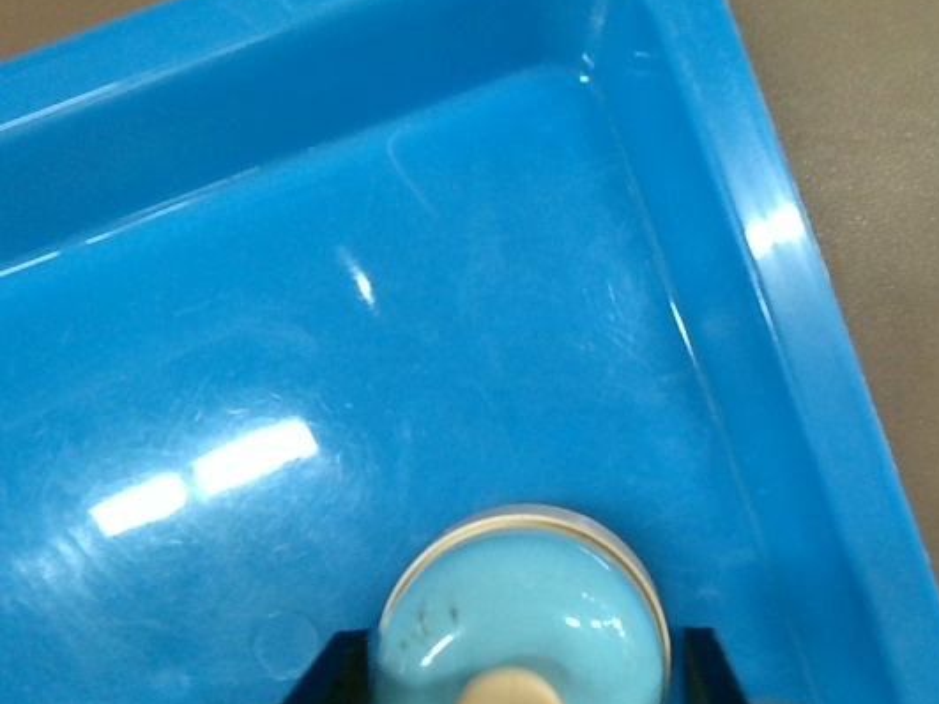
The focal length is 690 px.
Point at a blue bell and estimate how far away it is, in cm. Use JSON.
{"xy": [520, 660], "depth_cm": 11.4}
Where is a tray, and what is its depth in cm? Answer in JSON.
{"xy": [211, 402], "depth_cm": 16.2}
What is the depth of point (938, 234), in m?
0.161
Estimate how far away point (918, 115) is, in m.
0.161
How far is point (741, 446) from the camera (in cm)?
15.5
